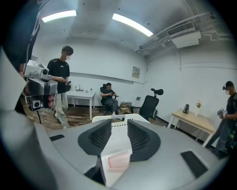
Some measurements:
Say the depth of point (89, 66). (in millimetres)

2056 millimetres.

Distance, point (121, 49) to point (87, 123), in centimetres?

336.5 centimetres.

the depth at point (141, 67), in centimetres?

290.9 centimetres.

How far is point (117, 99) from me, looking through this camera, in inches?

111.2 inches.

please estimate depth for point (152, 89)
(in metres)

1.274 metres.

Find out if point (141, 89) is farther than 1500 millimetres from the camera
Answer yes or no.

Yes.

